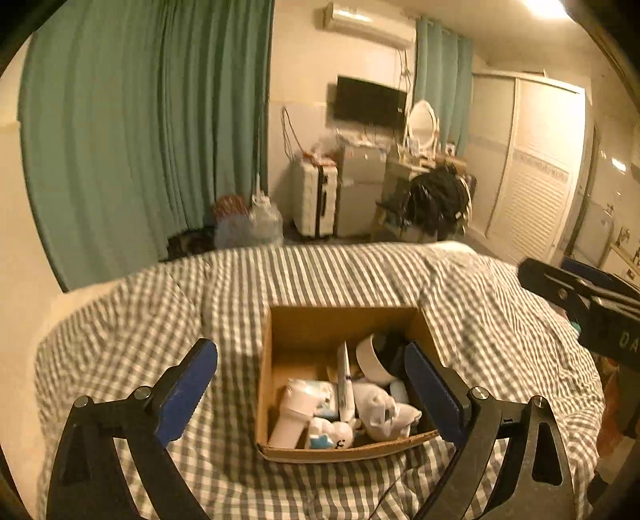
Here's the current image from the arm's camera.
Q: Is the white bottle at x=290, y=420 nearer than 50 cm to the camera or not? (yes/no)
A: Yes
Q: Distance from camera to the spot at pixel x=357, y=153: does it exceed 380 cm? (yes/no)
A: No
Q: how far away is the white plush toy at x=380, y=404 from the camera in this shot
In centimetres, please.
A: 26.0
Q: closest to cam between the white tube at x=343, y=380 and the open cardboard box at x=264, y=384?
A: open cardboard box
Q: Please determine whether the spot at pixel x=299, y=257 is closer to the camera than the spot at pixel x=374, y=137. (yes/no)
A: Yes
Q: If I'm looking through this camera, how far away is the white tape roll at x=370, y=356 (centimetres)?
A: 32.1
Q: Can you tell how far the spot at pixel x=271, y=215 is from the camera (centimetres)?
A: 161.4
